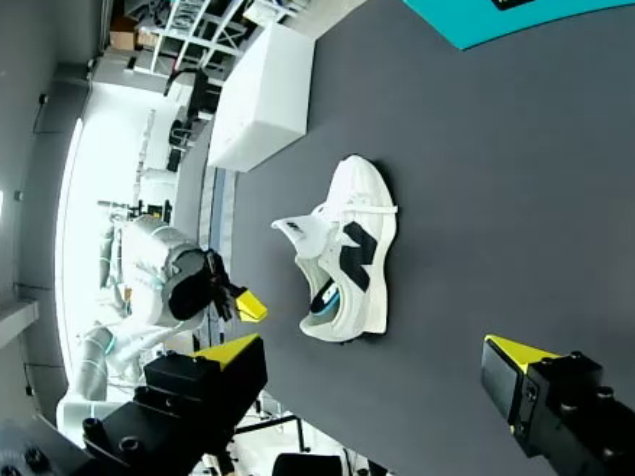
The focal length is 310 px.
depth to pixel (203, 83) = 319.1 centimetres
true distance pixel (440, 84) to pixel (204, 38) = 462.7 centimetres
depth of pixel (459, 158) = 36.1 centimetres
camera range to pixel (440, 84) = 38.8 centimetres
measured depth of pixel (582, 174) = 22.6 centimetres
